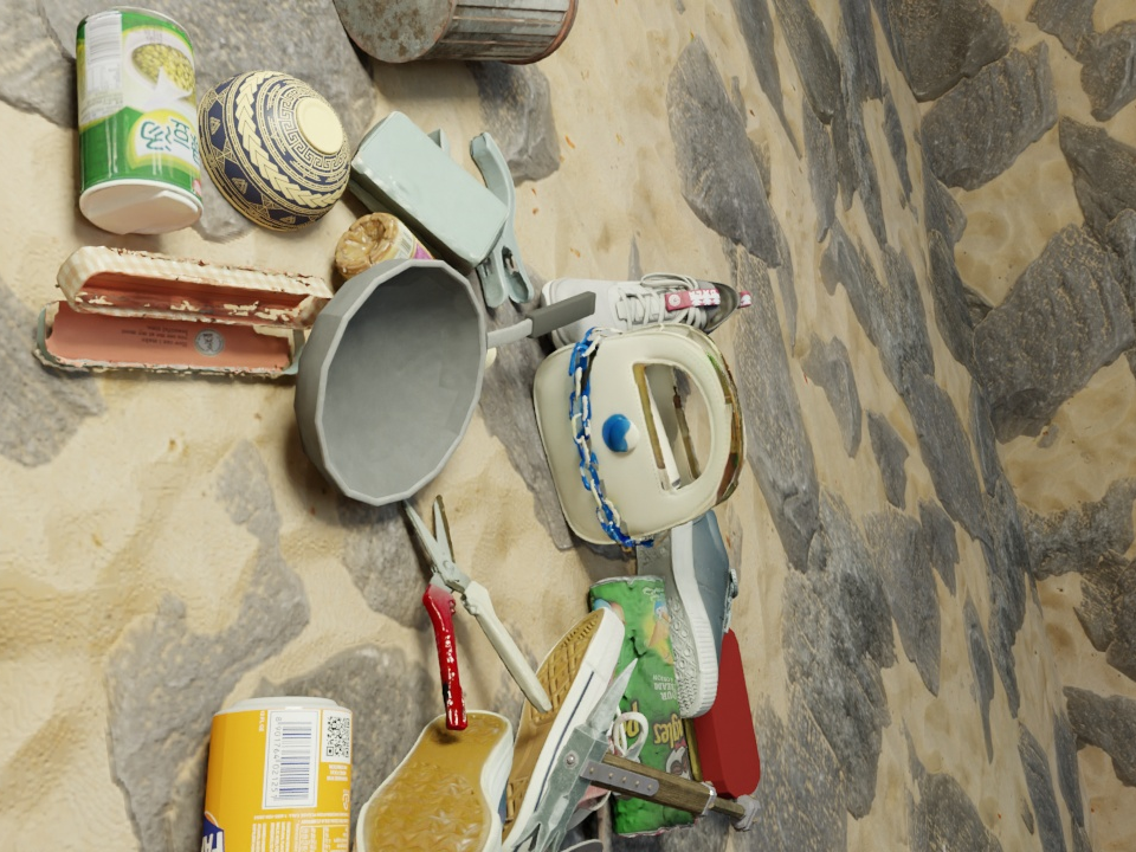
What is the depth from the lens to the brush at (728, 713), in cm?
110.4
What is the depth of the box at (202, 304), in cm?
67.0
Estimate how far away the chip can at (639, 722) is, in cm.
96.8
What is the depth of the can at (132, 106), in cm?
65.9
